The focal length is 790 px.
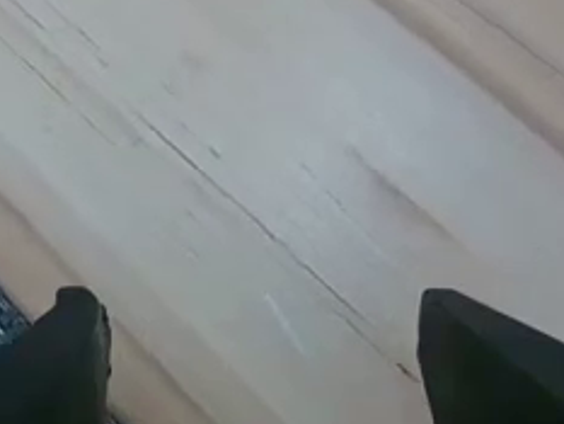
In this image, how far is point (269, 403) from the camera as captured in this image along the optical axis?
13.7cm

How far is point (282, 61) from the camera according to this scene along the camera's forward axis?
0.494 feet

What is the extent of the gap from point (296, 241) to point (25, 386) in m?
0.075

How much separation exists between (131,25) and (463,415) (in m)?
0.098

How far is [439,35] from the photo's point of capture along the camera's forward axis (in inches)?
5.89

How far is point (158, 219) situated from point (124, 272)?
0.012m

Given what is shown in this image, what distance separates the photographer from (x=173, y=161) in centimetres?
14.8

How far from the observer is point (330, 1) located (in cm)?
15.3

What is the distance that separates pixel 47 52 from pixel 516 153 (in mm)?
91

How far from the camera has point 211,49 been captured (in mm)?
152

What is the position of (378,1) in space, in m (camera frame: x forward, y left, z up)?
(0.152, -0.018, 0.040)

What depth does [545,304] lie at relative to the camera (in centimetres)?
13.8

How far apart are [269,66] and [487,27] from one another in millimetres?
40

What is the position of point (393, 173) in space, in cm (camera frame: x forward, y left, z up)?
(14.4, -1.9, 0.7)

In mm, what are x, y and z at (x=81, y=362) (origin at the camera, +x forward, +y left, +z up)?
(85, 22, -16)

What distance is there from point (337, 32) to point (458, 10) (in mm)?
22

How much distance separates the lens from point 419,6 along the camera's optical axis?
151 mm

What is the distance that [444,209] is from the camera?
0.467ft
